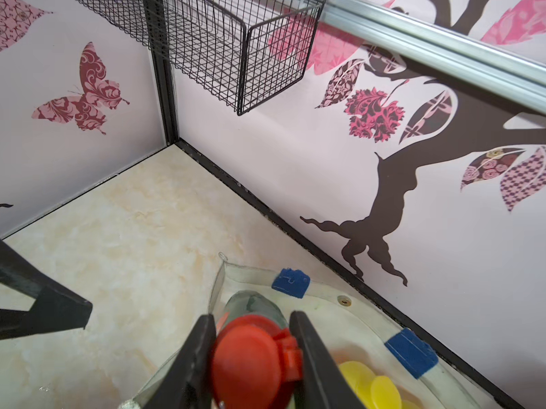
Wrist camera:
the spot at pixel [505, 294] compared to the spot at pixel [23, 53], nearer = the spot at pixel [23, 53]
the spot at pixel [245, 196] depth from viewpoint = 0.63 meters
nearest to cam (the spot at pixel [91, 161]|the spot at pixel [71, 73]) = the spot at pixel [71, 73]
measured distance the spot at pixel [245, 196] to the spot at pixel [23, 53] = 0.49 meters
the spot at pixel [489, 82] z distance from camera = 0.25 meters
